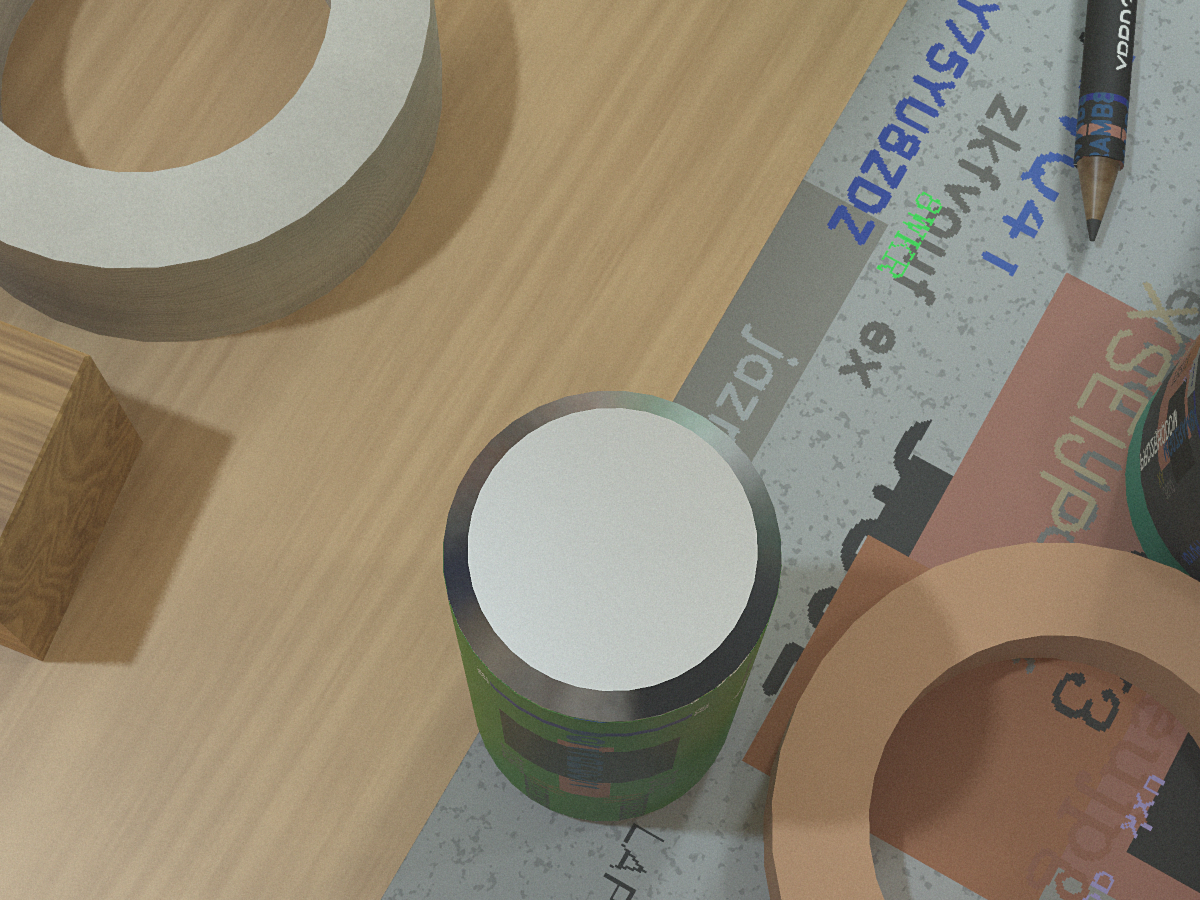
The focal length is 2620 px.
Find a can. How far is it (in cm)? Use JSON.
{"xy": [609, 598], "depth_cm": 40.3}
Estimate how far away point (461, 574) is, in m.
0.405
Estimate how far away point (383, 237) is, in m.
0.557
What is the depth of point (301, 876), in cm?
52.4
